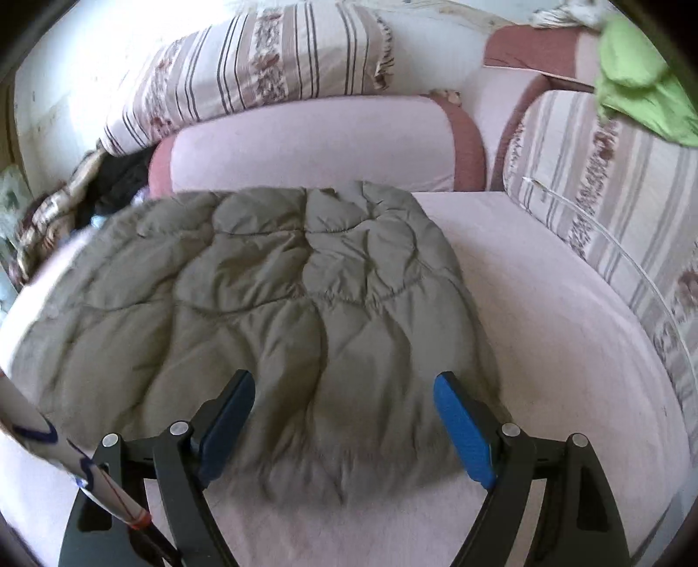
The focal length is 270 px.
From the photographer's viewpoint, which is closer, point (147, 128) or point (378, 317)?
point (378, 317)

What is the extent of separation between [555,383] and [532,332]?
0.222 ft

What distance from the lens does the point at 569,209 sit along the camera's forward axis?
358 mm

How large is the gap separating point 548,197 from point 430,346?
0.509 metres

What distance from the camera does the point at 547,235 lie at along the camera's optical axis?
1.331 ft

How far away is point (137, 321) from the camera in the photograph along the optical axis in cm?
13.9

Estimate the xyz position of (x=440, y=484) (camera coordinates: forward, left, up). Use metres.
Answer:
(0.153, -0.068, -0.133)

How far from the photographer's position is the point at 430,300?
16.8cm

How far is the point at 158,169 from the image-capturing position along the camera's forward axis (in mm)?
468

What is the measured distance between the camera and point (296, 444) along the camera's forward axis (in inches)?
4.72

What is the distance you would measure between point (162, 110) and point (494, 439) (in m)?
0.762

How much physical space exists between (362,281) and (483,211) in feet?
1.356

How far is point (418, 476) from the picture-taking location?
129mm

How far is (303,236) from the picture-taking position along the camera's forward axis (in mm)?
230

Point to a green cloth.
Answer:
(637, 73)

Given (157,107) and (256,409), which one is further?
(157,107)

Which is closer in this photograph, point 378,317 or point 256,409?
point 256,409

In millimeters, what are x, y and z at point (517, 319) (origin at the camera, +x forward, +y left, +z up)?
(261, -194, -21)
